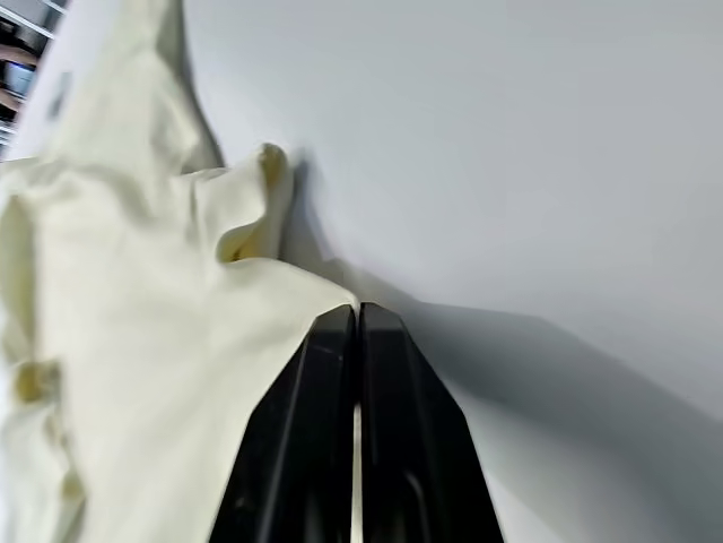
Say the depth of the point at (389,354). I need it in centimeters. Roughly 7.1 centimeters
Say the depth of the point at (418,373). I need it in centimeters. Roughly 6.7 centimeters
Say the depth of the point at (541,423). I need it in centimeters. Roughly 8.9 centimeters
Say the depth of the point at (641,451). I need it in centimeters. Roughly 7.9 centimeters
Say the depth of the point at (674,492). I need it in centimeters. Roughly 7.5 centimeters
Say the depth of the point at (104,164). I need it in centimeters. Roughly 23.3 centimeters
